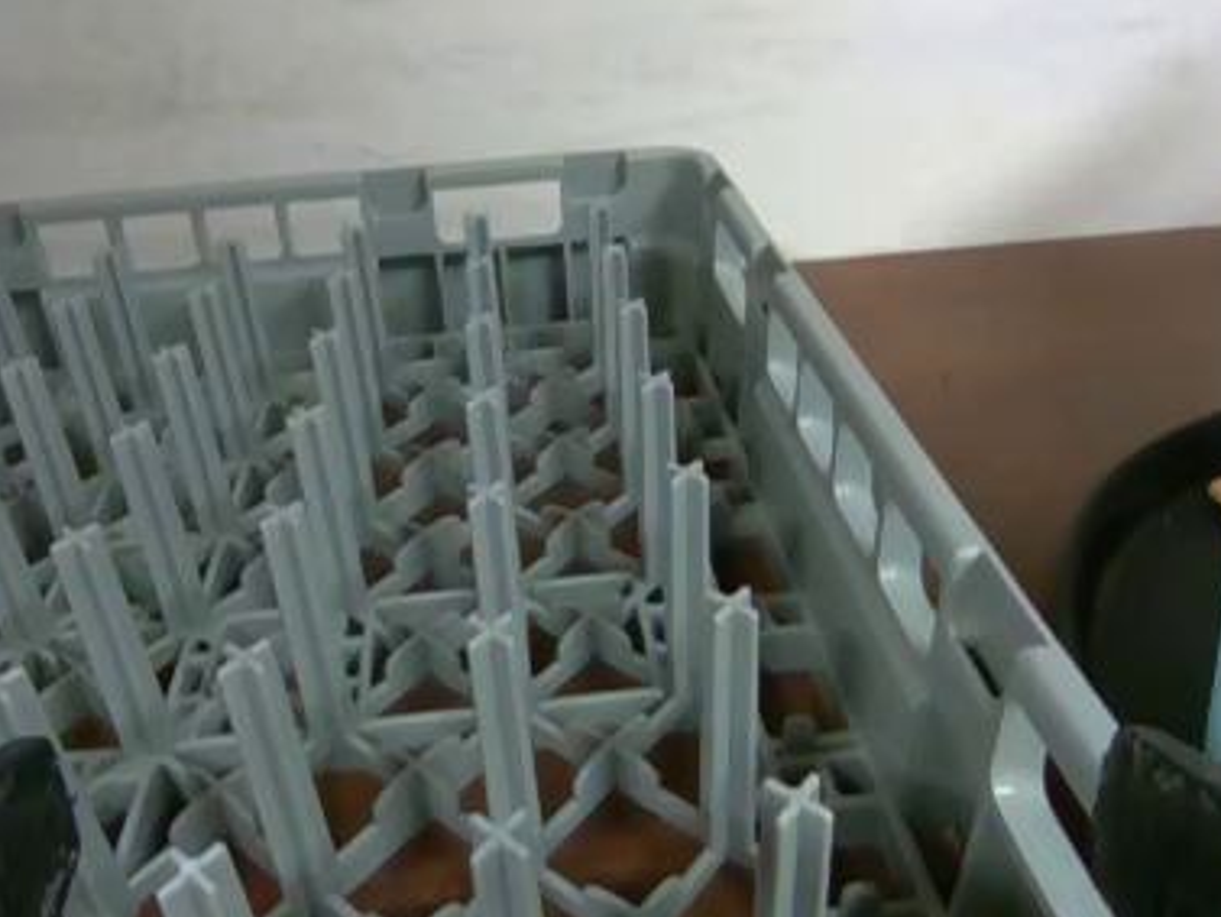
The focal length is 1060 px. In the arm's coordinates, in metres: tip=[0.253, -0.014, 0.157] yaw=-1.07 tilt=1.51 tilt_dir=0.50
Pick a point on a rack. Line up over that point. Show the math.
Rack: pixel (364, 578)
Where the gripper would land: below the picture
Gap right in the picture ≈ -0.089 m
Gap up in the picture ≈ 0.235 m
Picture right, in the arm's axes = (cos(yaw), sin(yaw)) = (cos(-1.07), sin(-1.07)) = (0.480, -0.877)
Picture up, in the arm's axes = (-sin(yaw), cos(yaw)) = (0.877, 0.480)
Move = gap right × picture right + gap up × picture up = -0.089 × (0.480, -0.877) + 0.235 × (0.877, 0.480) = (0.163, 0.191) m
Target = tip + move = (0.253, -0.014) + (0.163, 0.191) = (0.416, 0.177) m
Length of the move = √(0.163² + 0.191²) = 0.251 m
Lined up already (within 0.02 m)? 0.251 ≥ 0.02, so no
